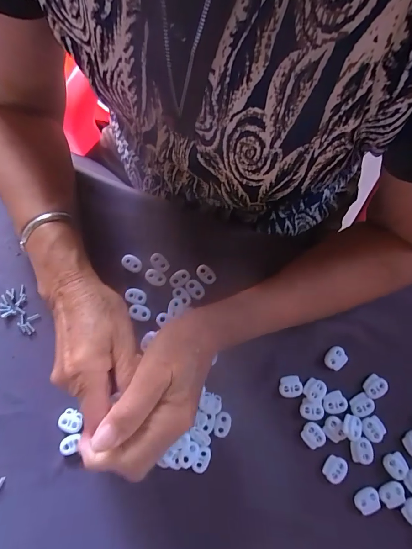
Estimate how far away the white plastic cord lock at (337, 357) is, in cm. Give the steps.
Edges: (327, 367), (344, 350)
True size ≈ 2.4 cm
Size in pixels = √((344 - 327)² + (367 - 350)²) = 24 px
Focal length ≈ 330 px
Distance from the camera = focal length · true size / size in pixels = 330 · 2.4 / 24 = 33.0 cm
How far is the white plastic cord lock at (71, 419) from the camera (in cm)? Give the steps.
Edges: (70, 407), (70, 434)
True size ≈ 2.6 cm
Size in pixels = 434 - 407 = 27 px
Distance from the camera = focal length · true size / size in pixels = 330 · 2.6 / 27 = 31.8 cm
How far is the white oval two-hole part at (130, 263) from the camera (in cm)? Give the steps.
Edges: (121, 263), (142, 263)
True size ≈ 2.1 cm
Size in pixels = 142 - 121 = 21 px
Distance from the camera = focal length · true size / size in pixels = 330 · 2.1 / 21 = 33.0 cm
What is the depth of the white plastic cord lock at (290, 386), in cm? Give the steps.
Edges: (278, 386), (303, 386)
True size ≈ 2.4 cm
Size in pixels = 303 - 278 = 25 px
Distance from the camera = focal length · true size / size in pixels = 330 · 2.4 / 25 = 31.7 cm
